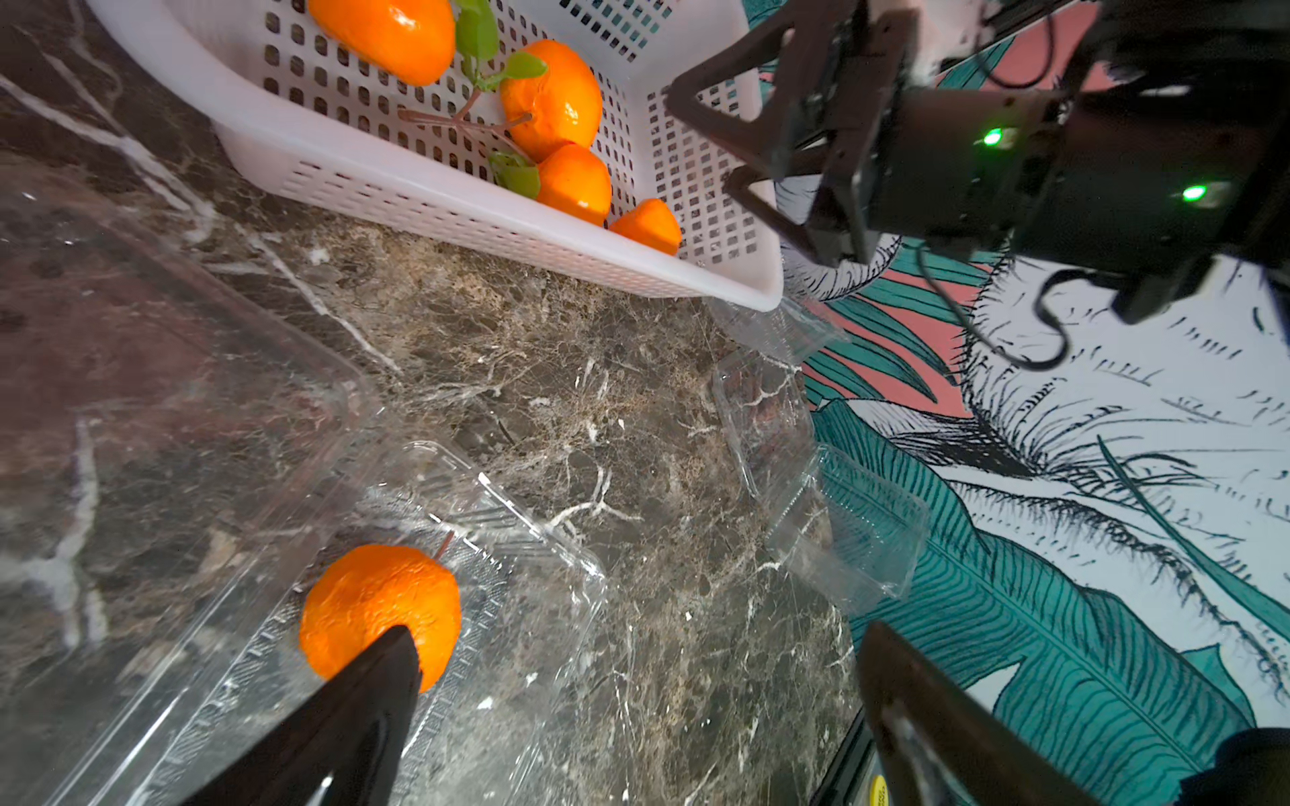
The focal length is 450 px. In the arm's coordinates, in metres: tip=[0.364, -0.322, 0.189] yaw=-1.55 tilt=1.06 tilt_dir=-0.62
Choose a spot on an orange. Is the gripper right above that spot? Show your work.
Orange: at (383, 586)
Going straight down, the gripper lands at: (404, 601)
Gap right in the image ≈ -0.007 m
Gap up in the image ≈ 0.006 m
Image right, in the arm's axes = (cos(yaw), sin(yaw)) = (cos(-1.55), sin(-1.55)) = (0.021, -1.000)
Image up, in the arm's axes = (-sin(yaw), cos(yaw)) = (1.000, 0.021)
Move = gap right · image right + gap up · image up = -0.007 · (0.021, -1.000) + 0.006 · (1.000, 0.021) = (0.006, 0.007) m
Target = tip + move = (0.364, -0.322) + (0.006, 0.007) = (0.370, -0.315) m
Distance to move = √(0.006² + 0.007²) = 0.009 m
Lined up (within 0.02 m)? 0.009 < 0.02, so yes
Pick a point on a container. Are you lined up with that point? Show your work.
Container: at (203, 455)
Going straight down, the gripper lands at: (404, 601)
Gap right in the image ≈ -0.064 m
Gap up in the image ≈ 0.051 m
Image right, in the arm's axes = (cos(yaw), sin(yaw)) = (cos(-1.55), sin(-1.55)) = (0.021, -1.000)
Image up, in the arm's axes = (-sin(yaw), cos(yaw)) = (1.000, 0.021)
Move = gap right · image right + gap up · image up = -0.064 · (0.021, -1.000) + 0.051 · (1.000, 0.021) = (0.050, 0.065) m
Target = tip + move = (0.364, -0.322) + (0.050, 0.065) = (0.414, -0.257) m
Distance to move = √(0.050² + 0.065²) = 0.082 m
Lined up (within 0.02 m)? 0.082 ≥ 0.02, so no
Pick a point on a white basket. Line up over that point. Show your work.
White basket: at (248, 31)
Going straight down, the gripper lands at: (404, 601)
Gap right in the image ≈ -0.086 m
Gap up in the image ≈ 0.225 m
Image right, in the arm's axes = (cos(yaw), sin(yaw)) = (cos(-1.55), sin(-1.55)) = (0.021, -1.000)
Image up, in the arm's axes = (-sin(yaw), cos(yaw)) = (1.000, 0.021)
Move = gap right · image right + gap up · image up = -0.086 · (0.021, -1.000) + 0.225 · (1.000, 0.021) = (0.223, 0.091) m
Target = tip + move = (0.364, -0.322) + (0.223, 0.091) = (0.587, -0.231) m
Distance to move = √(0.223² + 0.091²) = 0.241 m
Lined up to begin with (within 0.02 m)? 0.241 ≥ 0.02, so no
